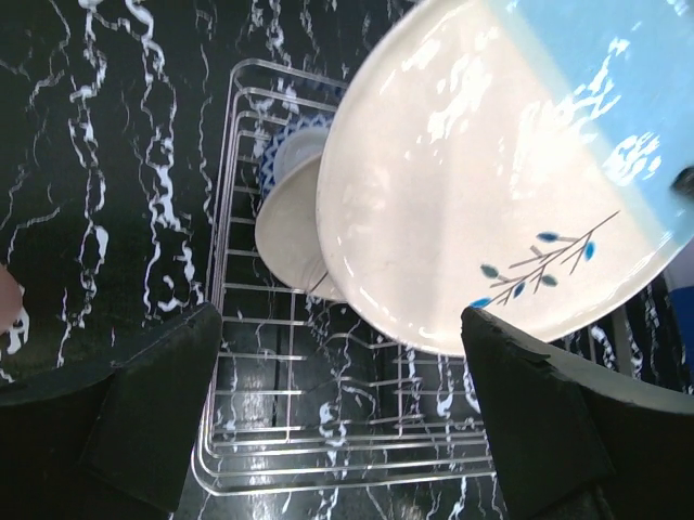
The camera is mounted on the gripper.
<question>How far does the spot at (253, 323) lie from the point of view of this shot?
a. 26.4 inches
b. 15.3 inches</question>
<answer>b. 15.3 inches</answer>
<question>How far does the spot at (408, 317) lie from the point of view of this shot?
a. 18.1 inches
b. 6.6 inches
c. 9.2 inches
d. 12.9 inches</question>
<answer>c. 9.2 inches</answer>
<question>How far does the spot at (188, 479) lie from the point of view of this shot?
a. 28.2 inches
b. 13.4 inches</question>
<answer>b. 13.4 inches</answer>
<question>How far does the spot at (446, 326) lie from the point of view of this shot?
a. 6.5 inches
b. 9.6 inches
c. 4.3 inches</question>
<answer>b. 9.6 inches</answer>
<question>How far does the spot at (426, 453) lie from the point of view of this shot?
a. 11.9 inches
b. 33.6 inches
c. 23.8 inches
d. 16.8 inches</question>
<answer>d. 16.8 inches</answer>
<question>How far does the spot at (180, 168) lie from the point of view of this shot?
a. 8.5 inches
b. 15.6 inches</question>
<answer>b. 15.6 inches</answer>
